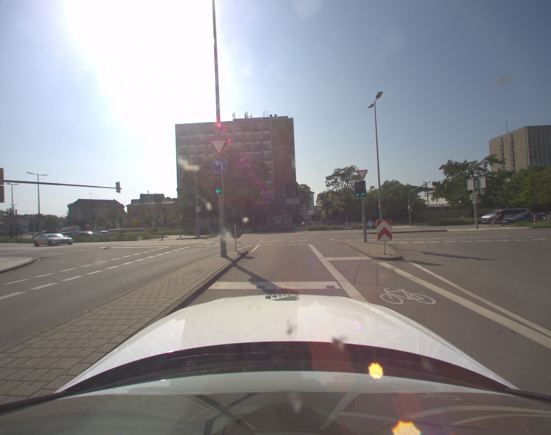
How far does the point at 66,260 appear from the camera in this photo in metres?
10.6

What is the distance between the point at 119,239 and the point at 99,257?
2063 cm

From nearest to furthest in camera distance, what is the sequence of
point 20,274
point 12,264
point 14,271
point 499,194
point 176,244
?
point 20,274 → point 14,271 → point 12,264 → point 176,244 → point 499,194

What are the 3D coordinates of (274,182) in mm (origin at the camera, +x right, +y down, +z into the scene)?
(-1804, -11769, 73899)

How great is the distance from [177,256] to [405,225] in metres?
33.4

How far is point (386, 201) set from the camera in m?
35.4

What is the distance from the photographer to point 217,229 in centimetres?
4845

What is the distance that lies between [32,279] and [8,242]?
182ft

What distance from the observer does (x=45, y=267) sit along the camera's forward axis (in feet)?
29.2

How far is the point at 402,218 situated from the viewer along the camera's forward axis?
45051 millimetres

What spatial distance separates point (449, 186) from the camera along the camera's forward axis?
40151 mm

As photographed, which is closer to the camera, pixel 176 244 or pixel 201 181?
pixel 176 244

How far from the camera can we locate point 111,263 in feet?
28.1

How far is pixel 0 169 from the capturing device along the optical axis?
14.2 meters

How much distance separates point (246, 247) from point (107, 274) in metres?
6.00

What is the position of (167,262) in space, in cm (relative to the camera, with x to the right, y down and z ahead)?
(-436, 178, 804)

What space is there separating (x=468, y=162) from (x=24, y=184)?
205ft

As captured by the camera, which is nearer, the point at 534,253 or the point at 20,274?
the point at 534,253

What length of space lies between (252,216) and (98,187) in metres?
36.0

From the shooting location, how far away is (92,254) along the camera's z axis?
12.9 metres

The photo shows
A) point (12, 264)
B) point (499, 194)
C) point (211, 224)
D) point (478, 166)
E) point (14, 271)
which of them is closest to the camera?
point (14, 271)

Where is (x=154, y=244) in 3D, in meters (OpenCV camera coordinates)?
(-10.70, 2.38, 17.65)

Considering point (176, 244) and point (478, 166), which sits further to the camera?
point (478, 166)
